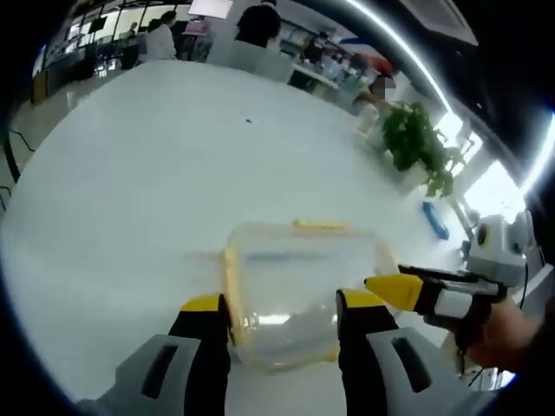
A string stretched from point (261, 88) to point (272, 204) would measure 0.57 m.
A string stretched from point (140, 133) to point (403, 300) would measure 0.40 m.
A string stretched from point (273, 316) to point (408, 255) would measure 0.35 m.
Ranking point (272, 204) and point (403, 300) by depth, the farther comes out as point (272, 204).
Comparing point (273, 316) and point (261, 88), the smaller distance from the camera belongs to point (273, 316).
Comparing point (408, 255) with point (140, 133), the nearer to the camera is point (140, 133).
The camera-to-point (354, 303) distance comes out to 0.08 m.
